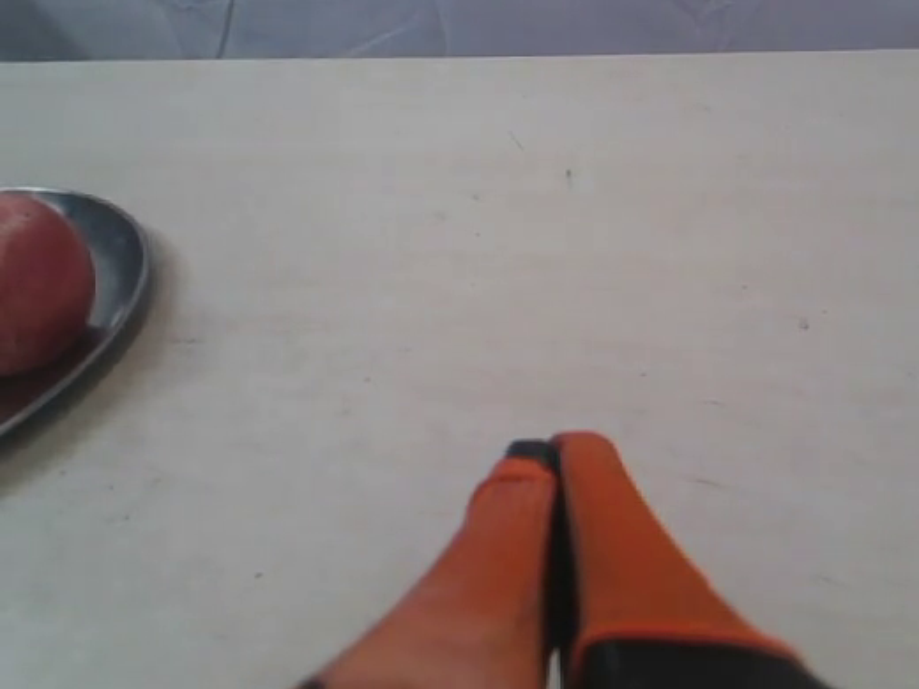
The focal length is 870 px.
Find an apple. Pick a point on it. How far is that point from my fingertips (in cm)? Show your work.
Where the fingertips would meet: at (559, 503), depth ≈ 12.0 cm
Apple: at (37, 281), depth ≈ 38.0 cm
Ahead = object depth - fingertip depth = 38.0 - 12.0 = 26.0 cm
Right of the fingertips ≈ -22.7 cm
Down from the fingertips ≈ -2.8 cm
Distance = √(ahead² + right² + down²) = √(26.0² + (-22.7)² + (-2.8)²) = 34.6 cm
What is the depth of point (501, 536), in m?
0.089
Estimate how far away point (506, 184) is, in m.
0.516
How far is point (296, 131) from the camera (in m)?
0.592
